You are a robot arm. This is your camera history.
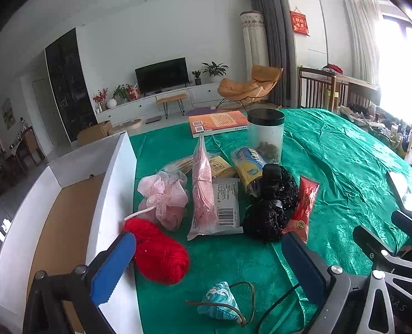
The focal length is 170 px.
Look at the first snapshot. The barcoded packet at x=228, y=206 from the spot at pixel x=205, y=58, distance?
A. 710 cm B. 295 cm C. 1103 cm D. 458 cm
B.
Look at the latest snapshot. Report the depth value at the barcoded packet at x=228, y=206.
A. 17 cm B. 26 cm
B.
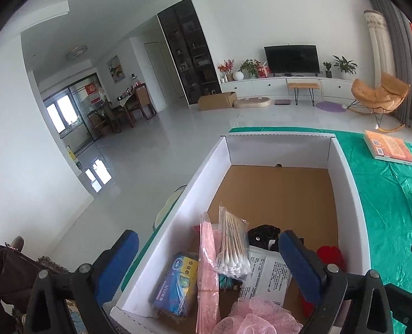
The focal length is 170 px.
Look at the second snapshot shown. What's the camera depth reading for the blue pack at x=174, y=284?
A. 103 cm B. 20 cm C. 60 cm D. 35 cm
B.
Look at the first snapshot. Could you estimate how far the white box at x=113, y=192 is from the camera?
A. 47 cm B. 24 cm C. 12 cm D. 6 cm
B.
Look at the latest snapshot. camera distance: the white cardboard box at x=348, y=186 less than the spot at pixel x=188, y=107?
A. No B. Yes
B.
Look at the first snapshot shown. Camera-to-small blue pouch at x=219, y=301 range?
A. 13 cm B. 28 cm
A.
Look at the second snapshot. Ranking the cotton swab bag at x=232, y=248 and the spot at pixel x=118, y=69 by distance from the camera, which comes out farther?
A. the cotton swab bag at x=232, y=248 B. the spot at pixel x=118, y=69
B.
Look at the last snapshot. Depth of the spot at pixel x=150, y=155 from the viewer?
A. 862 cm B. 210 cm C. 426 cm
B.
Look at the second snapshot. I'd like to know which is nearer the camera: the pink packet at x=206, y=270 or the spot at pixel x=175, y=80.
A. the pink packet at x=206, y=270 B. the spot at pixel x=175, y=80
A.
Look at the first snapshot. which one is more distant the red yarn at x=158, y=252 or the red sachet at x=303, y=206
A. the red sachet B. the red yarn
A.
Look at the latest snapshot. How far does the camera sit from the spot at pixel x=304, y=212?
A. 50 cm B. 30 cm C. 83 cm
B.
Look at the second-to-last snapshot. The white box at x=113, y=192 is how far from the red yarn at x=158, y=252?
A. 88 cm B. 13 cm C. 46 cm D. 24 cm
B.
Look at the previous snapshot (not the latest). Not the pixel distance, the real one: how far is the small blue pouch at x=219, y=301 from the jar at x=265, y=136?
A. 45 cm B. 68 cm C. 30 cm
C.
